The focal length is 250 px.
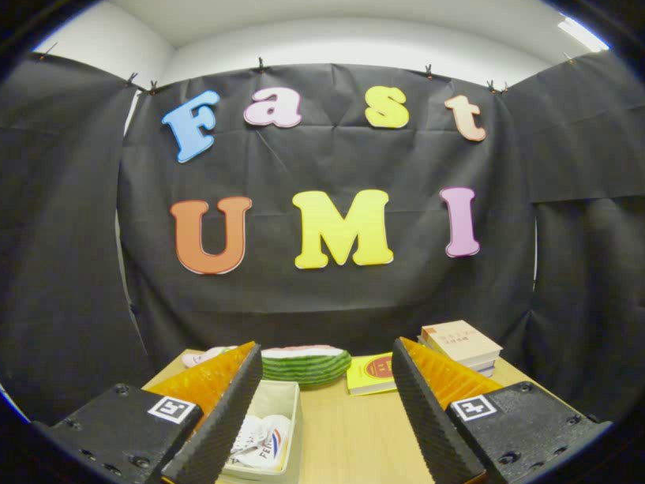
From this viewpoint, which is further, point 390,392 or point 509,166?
point 509,166

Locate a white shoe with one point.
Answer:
[268,442]

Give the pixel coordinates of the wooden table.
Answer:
(354, 446)

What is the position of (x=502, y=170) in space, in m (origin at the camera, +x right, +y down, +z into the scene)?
(0.790, -0.366, 0.866)

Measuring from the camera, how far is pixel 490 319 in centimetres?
89.3

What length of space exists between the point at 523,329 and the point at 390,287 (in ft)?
2.51

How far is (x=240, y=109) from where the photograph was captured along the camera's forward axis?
0.88 metres

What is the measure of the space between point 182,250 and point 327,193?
1.967ft

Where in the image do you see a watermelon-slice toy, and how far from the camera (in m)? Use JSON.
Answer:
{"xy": [306, 364], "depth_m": 0.597}

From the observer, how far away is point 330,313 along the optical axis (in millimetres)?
885

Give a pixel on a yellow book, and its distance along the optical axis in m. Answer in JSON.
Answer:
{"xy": [372, 373], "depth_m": 0.635}

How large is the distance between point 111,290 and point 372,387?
1038mm

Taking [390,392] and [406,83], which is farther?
[406,83]

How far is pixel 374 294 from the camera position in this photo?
2.937 ft

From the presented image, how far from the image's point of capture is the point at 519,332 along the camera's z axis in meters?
0.86

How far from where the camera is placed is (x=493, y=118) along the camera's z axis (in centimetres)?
86.5

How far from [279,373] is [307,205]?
63.6 centimetres

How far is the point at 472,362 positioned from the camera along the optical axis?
526 millimetres

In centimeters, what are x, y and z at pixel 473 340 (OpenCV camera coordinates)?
(46.3, 34.7, 62.4)

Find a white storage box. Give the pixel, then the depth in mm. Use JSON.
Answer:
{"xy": [279, 407], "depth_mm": 419}

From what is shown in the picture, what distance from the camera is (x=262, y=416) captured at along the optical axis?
419 millimetres

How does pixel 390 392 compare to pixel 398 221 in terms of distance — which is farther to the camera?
pixel 398 221
